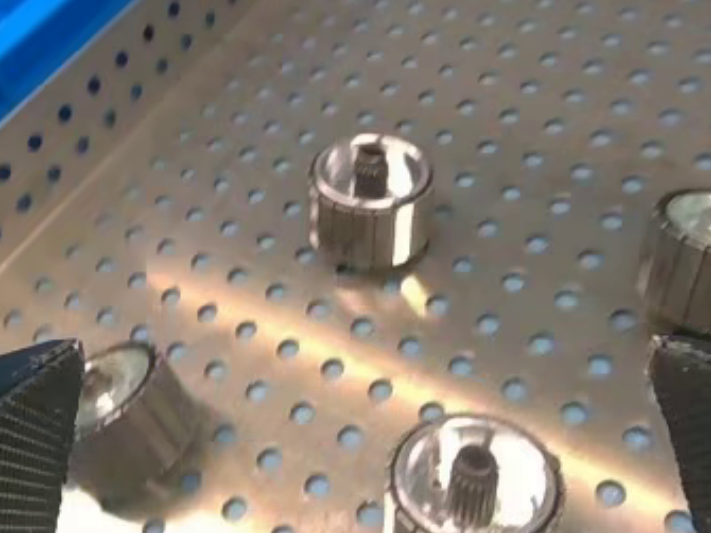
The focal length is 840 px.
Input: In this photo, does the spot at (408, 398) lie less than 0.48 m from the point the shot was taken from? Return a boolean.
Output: True
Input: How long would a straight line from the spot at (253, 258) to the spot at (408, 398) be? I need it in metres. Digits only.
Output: 0.078
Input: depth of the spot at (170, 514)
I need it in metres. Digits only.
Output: 0.225
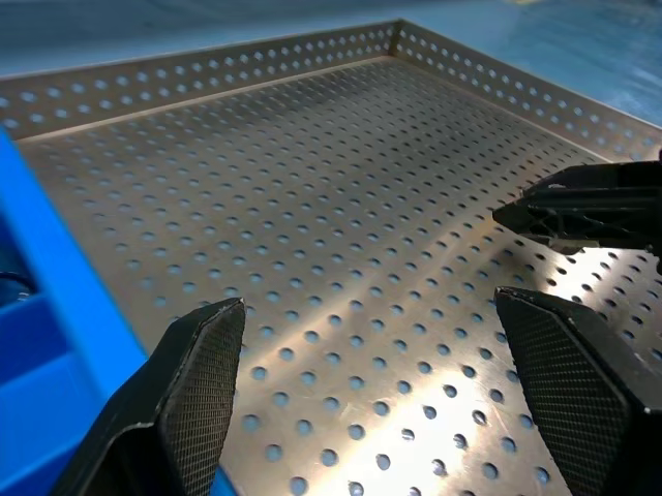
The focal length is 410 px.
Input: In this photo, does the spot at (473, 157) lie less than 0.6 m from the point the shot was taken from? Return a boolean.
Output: True
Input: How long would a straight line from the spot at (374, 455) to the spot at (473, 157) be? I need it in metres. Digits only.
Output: 0.287
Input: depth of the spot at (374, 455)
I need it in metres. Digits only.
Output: 0.182
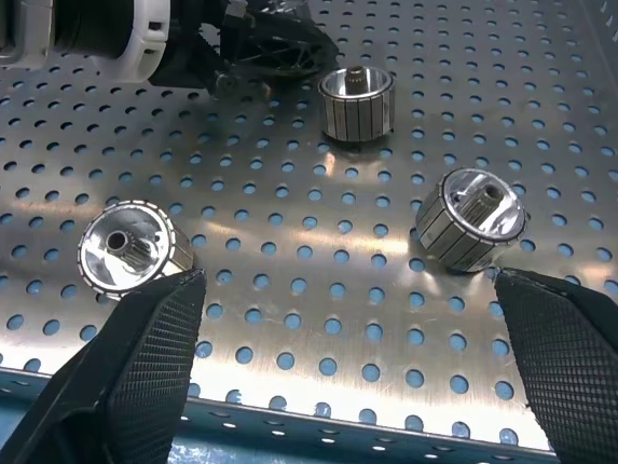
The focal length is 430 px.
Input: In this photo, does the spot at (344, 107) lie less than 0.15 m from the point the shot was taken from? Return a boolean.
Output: False
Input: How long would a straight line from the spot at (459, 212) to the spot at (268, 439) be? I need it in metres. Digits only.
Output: 0.116
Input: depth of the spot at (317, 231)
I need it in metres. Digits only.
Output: 0.195
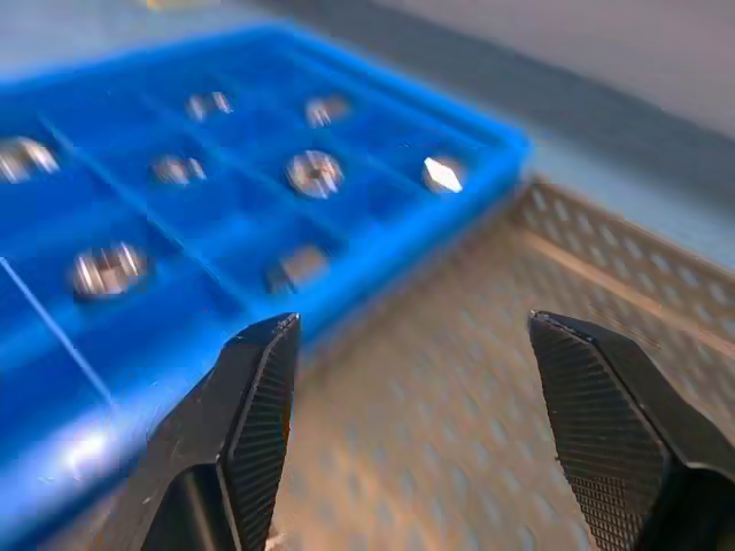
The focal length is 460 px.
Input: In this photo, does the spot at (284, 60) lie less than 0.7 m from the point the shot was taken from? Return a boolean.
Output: True
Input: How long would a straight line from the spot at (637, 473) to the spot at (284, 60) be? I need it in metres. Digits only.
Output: 0.333
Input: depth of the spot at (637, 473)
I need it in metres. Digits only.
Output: 0.064
